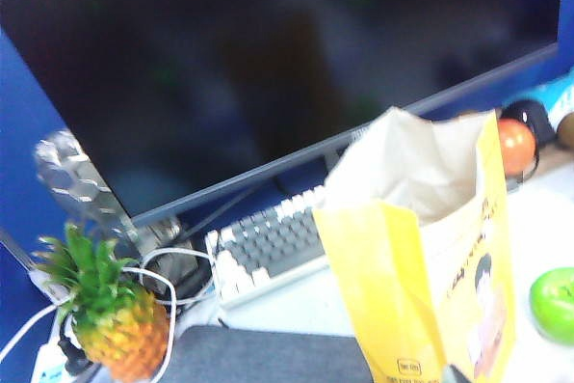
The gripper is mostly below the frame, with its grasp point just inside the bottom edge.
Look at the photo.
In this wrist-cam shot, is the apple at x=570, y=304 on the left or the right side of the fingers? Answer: The lateral correction needed for the apple at x=570, y=304 is to the right.
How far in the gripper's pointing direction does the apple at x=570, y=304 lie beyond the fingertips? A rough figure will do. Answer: Only counting the approach direction, the apple at x=570, y=304 is forward of the fingertip plane by 27 cm.
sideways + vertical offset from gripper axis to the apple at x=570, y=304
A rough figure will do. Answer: To line the gripper up with the apple at x=570, y=304 in its own frame, it should move 26 cm right and 23 cm down.
